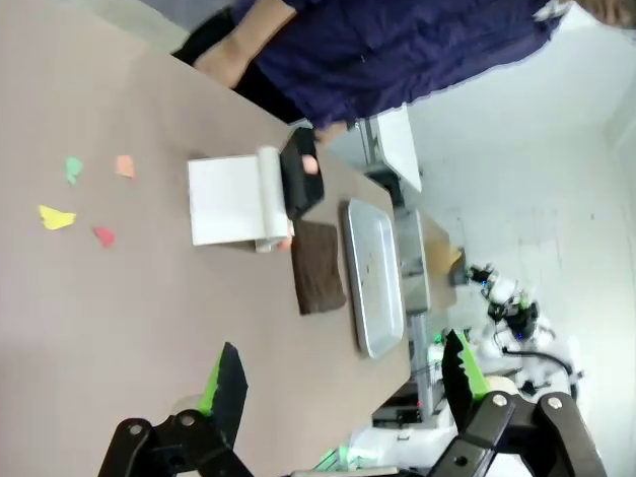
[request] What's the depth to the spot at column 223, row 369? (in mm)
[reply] approx. 118 mm
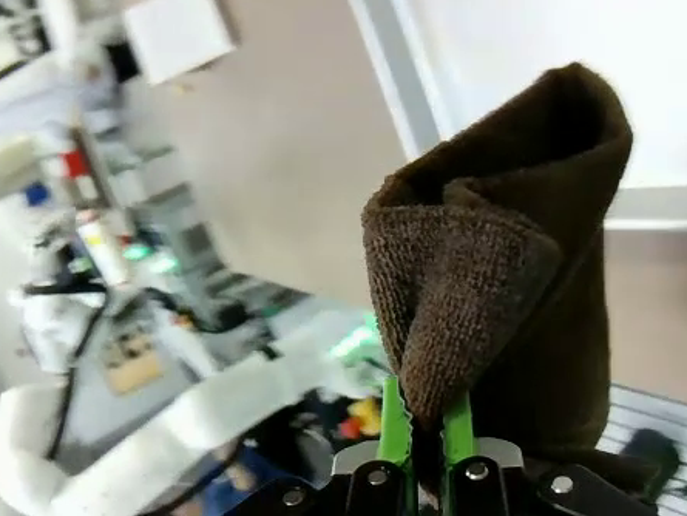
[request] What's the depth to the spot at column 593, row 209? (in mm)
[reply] approx. 122 mm
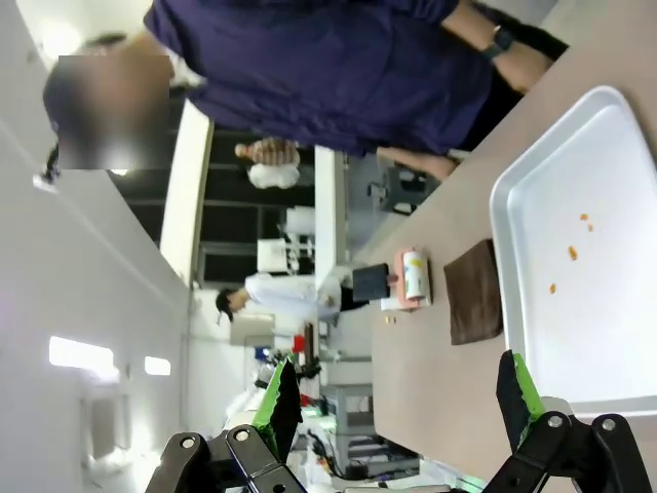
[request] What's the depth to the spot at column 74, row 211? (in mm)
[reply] approx. 2225 mm
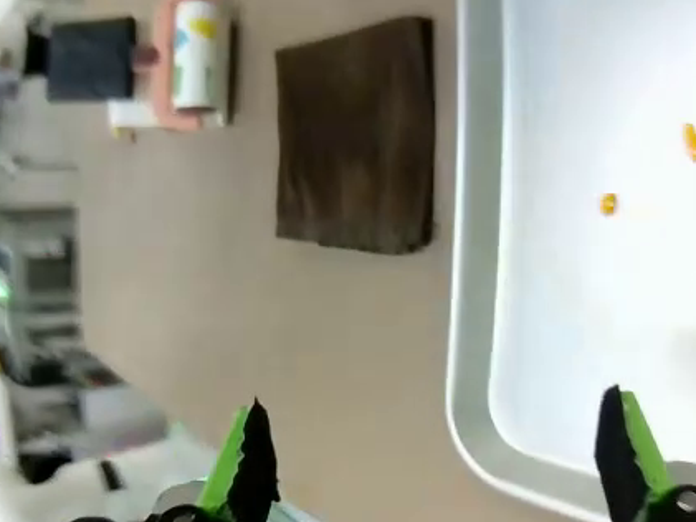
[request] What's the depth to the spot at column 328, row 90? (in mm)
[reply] approx. 442 mm
